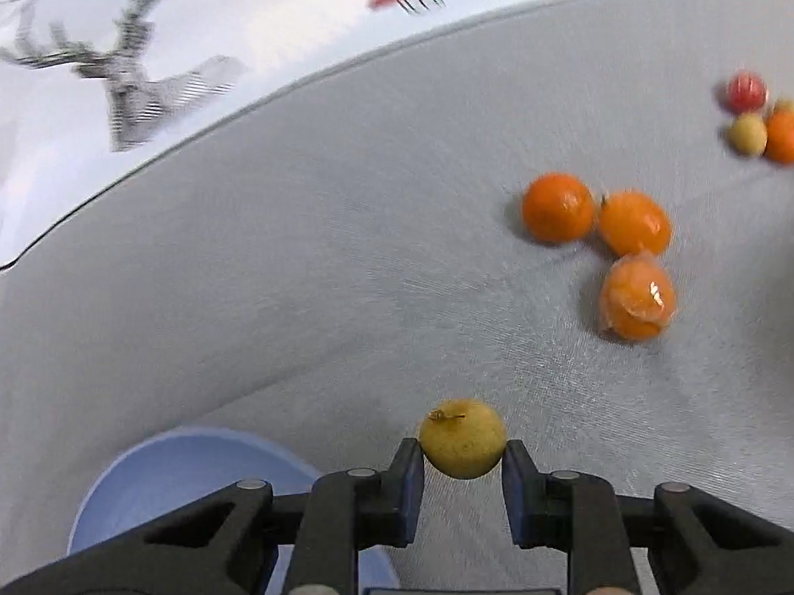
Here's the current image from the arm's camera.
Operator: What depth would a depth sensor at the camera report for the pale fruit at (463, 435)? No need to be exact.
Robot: ~0.14 m
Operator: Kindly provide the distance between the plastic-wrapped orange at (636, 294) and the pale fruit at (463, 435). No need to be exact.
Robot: ~0.14 m
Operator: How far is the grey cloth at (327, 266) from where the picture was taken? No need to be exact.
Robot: ~0.28 m
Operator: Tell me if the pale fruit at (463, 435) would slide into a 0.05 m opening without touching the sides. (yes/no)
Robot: Yes
